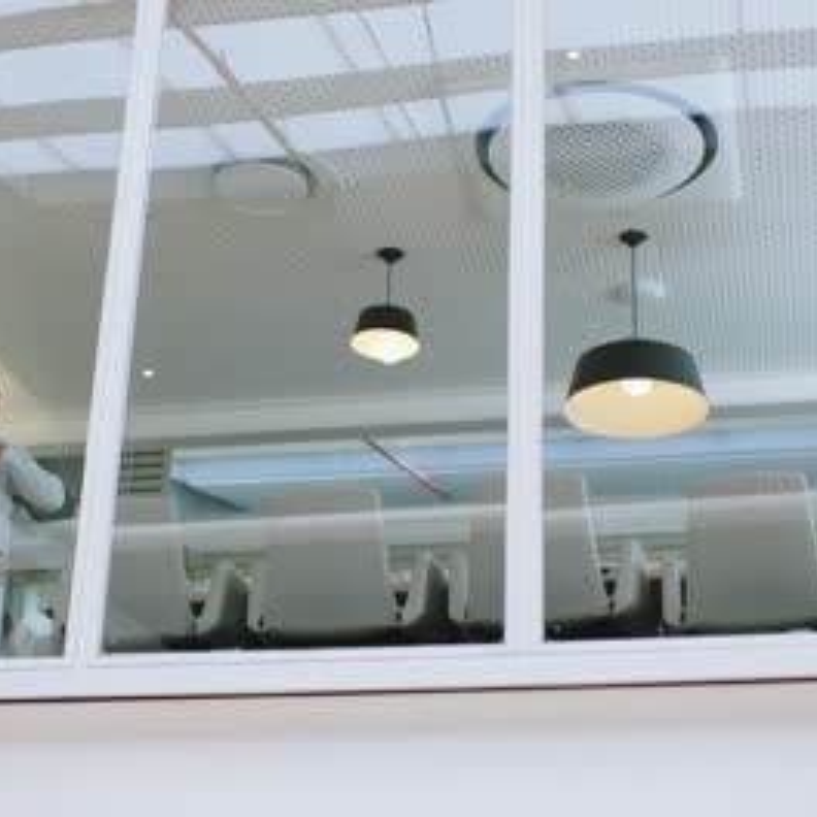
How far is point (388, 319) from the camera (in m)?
4.875
